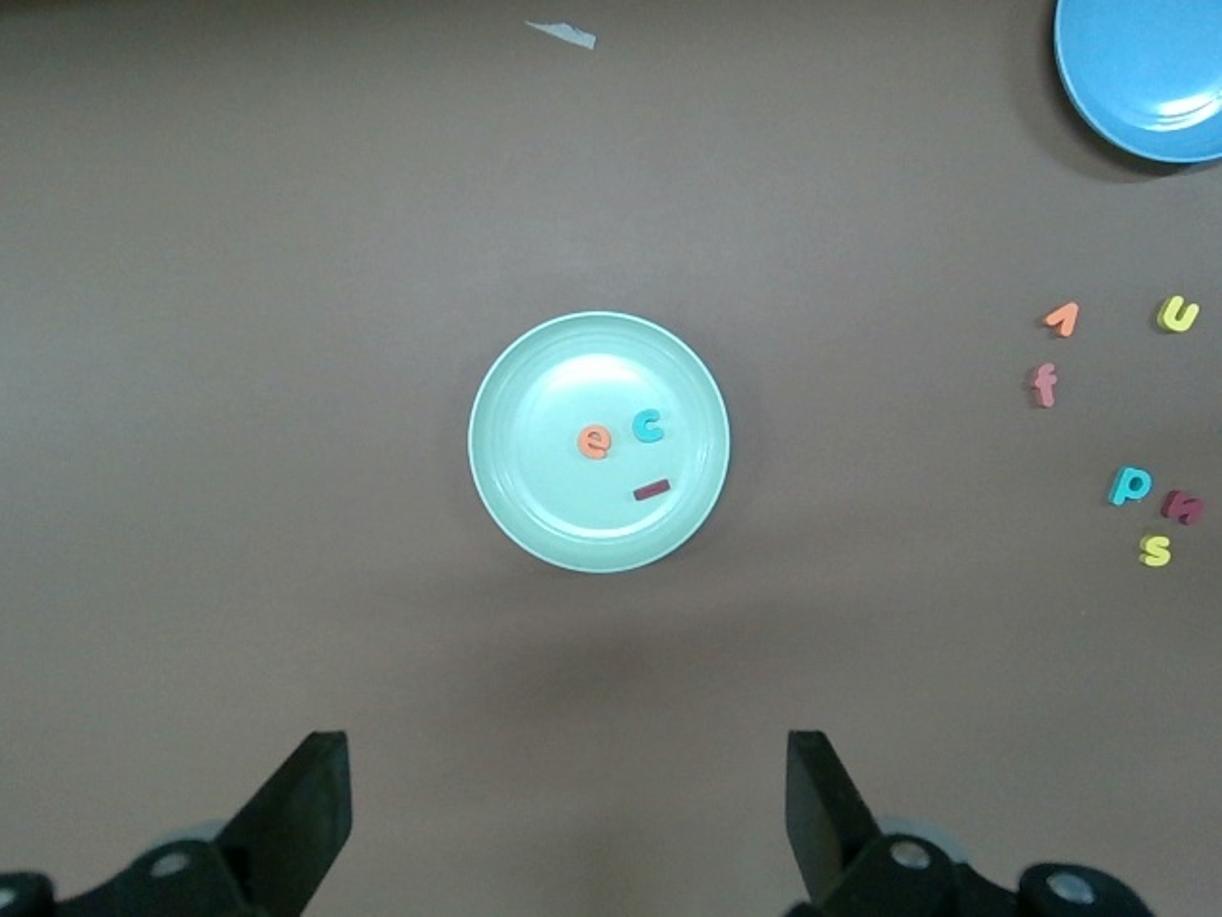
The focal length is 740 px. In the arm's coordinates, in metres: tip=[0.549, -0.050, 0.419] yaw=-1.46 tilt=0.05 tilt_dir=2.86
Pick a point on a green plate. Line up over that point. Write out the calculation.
Green plate: at (604, 497)
Going straight down, the gripper lands at: (614, 474)
Error right in the image ≈ -0.008 m
Error up in the image ≈ -0.017 m
Image right, in the arm's axes = (cos(yaw), sin(yaw)) = (cos(-1.46), sin(-1.46)) = (0.111, -0.994)
Image up, in the arm's axes = (-sin(yaw), cos(yaw)) = (0.994, 0.111)
Move = error right × image right + error up × image up = -0.008 × (0.111, -0.994) + (-0.017) × (0.994, 0.111) = (-0.018, 0.006) m
Target = tip + move = (0.549, -0.050) + (-0.018, 0.006) = (0.531, -0.044) m
Distance to move = √((-0.018)² + 0.006²) = 0.019 m
Lined up before moving (within 0.02 m)? 0.019 < 0.02, so yes
